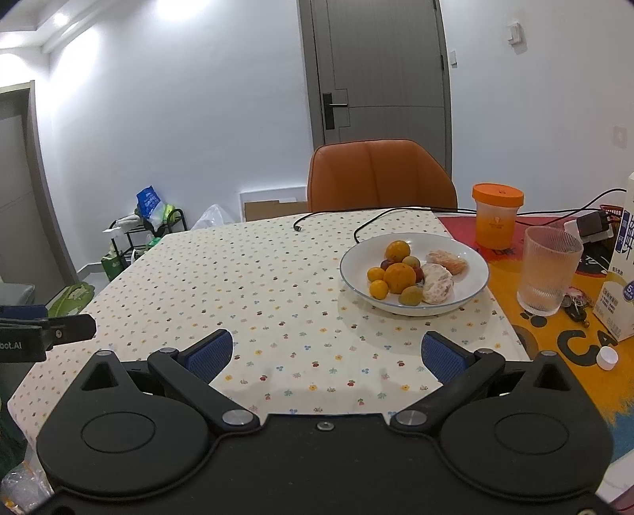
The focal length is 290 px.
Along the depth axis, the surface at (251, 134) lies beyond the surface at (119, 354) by 140.7 cm.
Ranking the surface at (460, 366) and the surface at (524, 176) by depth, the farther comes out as the surface at (524, 176).
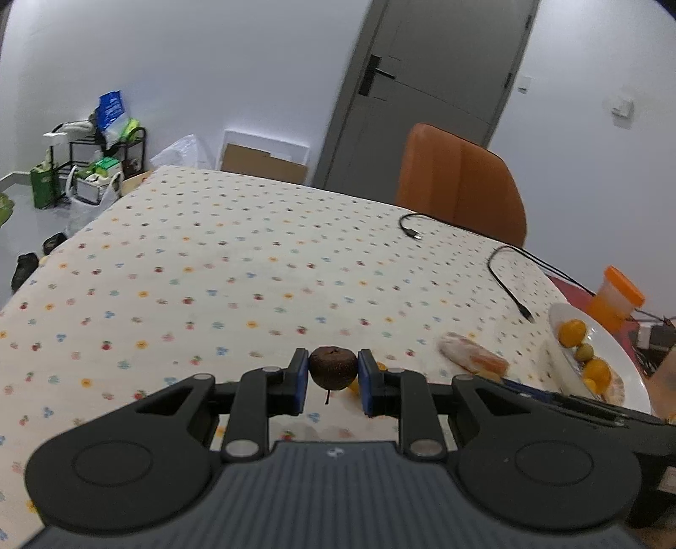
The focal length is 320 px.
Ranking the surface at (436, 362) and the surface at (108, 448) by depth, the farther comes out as the surface at (436, 362).
